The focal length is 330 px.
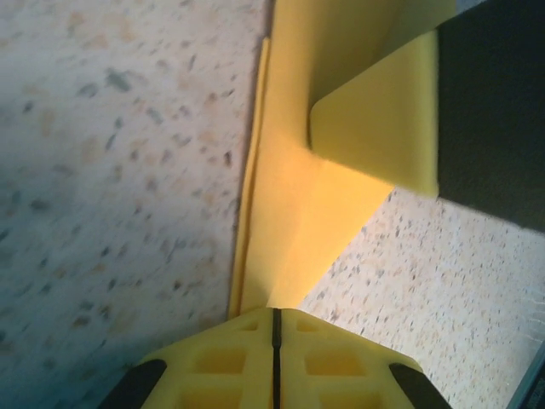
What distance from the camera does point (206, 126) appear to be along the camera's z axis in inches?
3.08

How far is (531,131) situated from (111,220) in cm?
8.4

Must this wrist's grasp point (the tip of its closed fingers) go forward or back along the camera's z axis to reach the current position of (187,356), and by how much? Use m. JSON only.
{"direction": "back", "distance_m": 0.028}

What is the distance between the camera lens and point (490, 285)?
21.7 centimetres

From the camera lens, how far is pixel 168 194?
74 millimetres

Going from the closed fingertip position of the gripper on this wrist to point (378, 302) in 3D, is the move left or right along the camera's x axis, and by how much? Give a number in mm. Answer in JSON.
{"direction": "right", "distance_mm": 41}

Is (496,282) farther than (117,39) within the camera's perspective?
Yes

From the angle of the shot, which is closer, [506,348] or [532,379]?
[506,348]

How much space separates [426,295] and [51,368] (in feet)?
0.50

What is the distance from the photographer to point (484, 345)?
22.0cm

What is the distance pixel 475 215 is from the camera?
189mm

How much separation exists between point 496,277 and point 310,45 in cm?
21.2

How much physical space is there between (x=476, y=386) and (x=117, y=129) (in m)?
0.26

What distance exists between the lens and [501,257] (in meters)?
0.23

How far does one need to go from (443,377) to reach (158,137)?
19.6cm

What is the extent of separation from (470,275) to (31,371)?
209mm

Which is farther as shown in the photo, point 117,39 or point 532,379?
point 532,379

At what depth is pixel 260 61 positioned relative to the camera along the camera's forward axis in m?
0.09

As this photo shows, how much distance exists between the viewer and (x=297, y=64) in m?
0.09

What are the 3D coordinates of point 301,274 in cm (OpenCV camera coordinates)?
(0.9, 2.2, 10.3)

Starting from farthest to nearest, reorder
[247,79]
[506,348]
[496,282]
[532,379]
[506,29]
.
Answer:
[532,379]
[506,348]
[496,282]
[247,79]
[506,29]

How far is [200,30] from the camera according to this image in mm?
75

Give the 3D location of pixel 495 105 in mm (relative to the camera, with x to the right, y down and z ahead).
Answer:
(44, -19, 64)

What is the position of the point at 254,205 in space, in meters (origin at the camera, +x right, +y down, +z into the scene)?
(-0.005, 0.000, 0.089)

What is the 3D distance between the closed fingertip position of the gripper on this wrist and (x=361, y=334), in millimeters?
50

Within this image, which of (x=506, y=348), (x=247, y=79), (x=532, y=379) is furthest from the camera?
(x=532, y=379)

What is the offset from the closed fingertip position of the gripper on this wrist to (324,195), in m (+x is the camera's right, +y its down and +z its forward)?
(0.016, -0.037, 0.014)
